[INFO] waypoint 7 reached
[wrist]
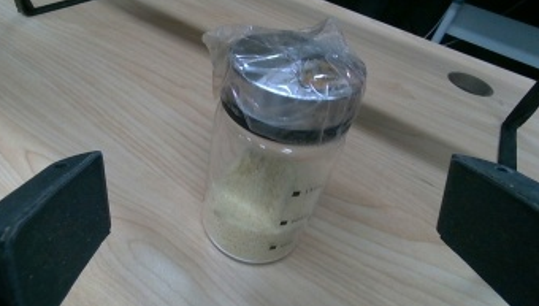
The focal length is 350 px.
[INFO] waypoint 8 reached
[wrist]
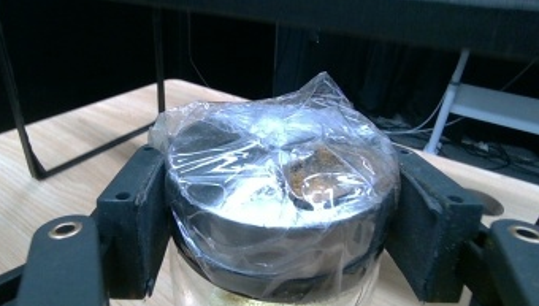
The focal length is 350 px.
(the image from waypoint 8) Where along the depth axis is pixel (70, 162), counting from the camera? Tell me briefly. Close to 38.8 cm.
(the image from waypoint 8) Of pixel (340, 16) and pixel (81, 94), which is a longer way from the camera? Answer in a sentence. Pixel (81, 94) sits farther back.
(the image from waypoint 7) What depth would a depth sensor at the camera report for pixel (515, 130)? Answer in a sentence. That's 33.9 cm.
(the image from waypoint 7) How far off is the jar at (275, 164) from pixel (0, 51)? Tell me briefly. 28.9 cm
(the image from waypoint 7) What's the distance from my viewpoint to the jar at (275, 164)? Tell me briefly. 13.3 cm from the camera.
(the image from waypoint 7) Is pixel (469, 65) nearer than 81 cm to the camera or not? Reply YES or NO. YES
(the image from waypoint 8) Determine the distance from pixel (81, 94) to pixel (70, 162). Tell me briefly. 102.5 cm or so.
